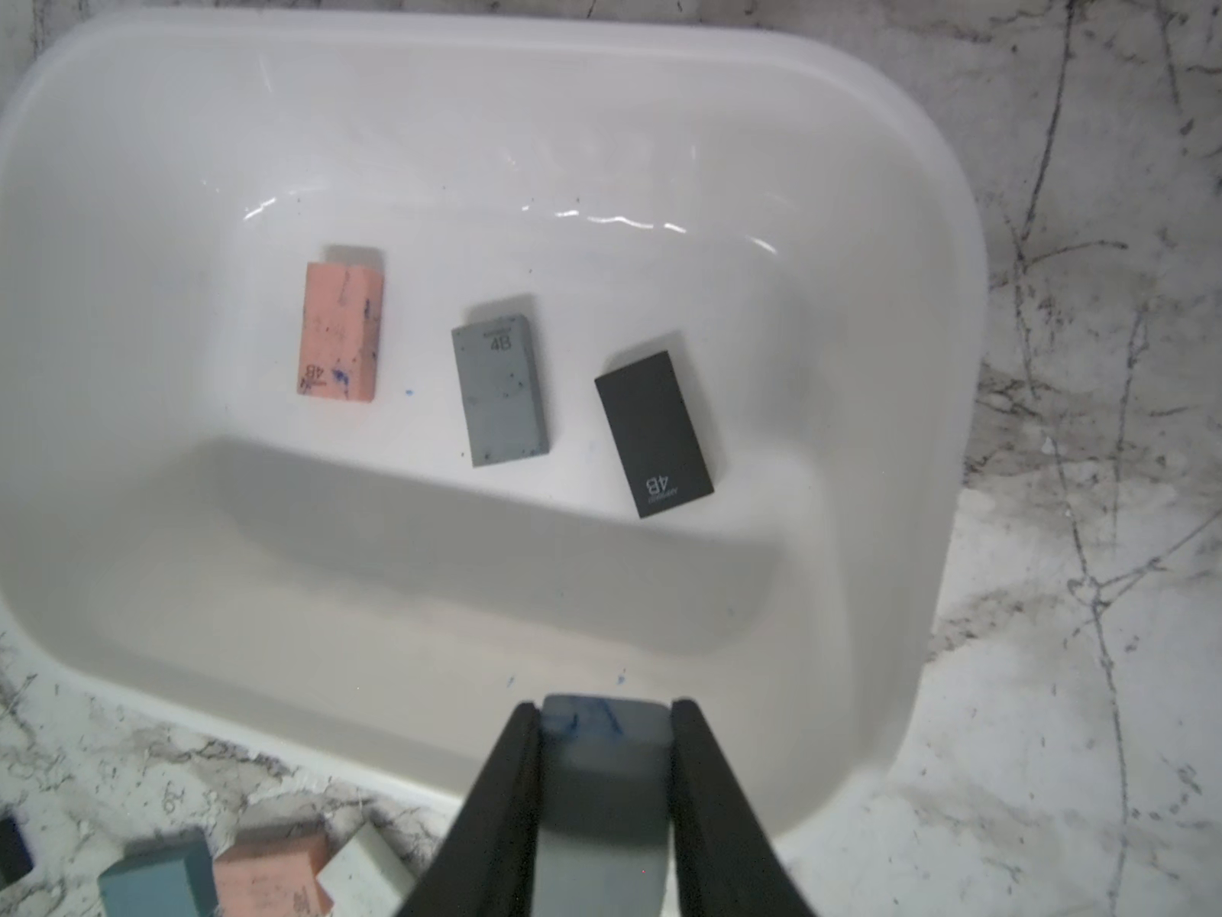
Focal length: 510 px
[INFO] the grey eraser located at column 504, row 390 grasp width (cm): 2.6
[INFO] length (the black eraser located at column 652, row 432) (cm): 4.4
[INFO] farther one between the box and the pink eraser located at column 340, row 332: pink eraser
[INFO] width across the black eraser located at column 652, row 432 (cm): 2.4
